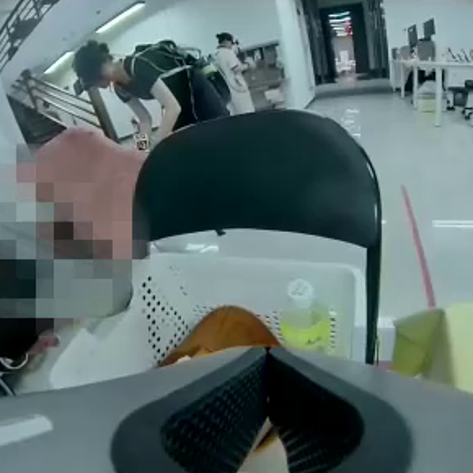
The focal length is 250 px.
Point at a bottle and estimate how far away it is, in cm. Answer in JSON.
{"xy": [307, 320], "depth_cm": 26.8}
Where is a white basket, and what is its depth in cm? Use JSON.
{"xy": [176, 287], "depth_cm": 42.4}
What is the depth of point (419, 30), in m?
2.94
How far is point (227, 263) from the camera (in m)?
0.35
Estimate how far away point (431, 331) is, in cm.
41.4
